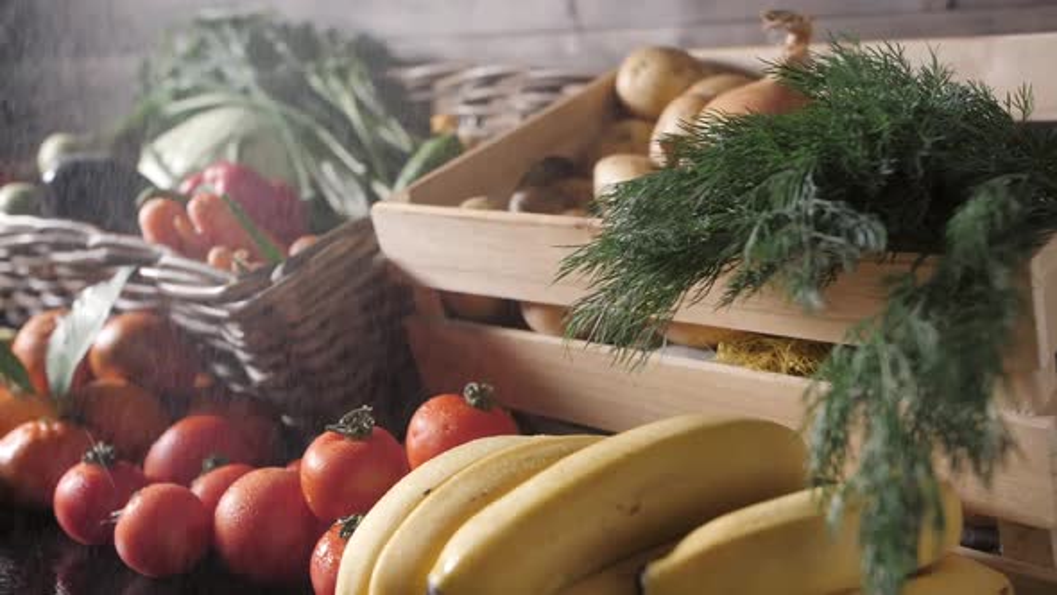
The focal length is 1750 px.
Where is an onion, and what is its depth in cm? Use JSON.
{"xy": [769, 85], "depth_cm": 121.4}
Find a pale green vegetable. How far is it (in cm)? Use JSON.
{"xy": [217, 146], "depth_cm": 168.1}
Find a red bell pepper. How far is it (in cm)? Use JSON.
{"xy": [255, 198], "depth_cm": 152.2}
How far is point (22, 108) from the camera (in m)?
2.130
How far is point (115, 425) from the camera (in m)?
1.331
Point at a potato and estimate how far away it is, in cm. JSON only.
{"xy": [656, 79], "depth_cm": 140.7}
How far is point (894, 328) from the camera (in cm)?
90.5
